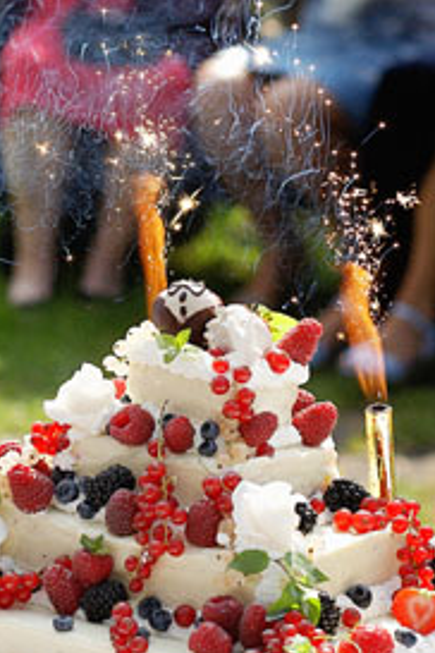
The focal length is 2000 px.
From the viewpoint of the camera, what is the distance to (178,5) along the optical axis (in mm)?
2340

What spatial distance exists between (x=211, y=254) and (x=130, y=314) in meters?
0.85

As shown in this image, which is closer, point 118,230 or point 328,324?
point 118,230

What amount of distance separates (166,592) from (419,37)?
142 inches

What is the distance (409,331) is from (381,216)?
3192 millimetres

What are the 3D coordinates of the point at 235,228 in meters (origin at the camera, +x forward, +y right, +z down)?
(3.01, 0.03, -0.15)

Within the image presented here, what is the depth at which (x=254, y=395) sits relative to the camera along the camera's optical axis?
2.10 metres

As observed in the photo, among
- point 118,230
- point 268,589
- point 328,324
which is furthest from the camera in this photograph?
point 328,324

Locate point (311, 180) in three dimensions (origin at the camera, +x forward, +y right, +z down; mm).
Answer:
(2202, 104, -160)

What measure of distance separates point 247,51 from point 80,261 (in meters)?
3.84

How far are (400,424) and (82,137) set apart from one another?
9.95 ft

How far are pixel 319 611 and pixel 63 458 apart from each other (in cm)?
38

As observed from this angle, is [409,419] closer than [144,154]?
No

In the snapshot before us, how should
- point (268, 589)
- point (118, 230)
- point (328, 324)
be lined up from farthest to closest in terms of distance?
point (328, 324) > point (118, 230) > point (268, 589)

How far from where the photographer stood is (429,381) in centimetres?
552

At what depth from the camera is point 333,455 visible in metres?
2.18

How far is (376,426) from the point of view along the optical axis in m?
2.23

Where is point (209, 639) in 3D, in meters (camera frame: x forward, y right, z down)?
(1.95, -0.01, 0.30)

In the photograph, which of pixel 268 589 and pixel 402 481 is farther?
pixel 402 481

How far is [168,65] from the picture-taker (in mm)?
2186

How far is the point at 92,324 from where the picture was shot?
5.29 metres

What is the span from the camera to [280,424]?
7.04 ft

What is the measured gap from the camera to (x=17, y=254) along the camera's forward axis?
5.56 meters
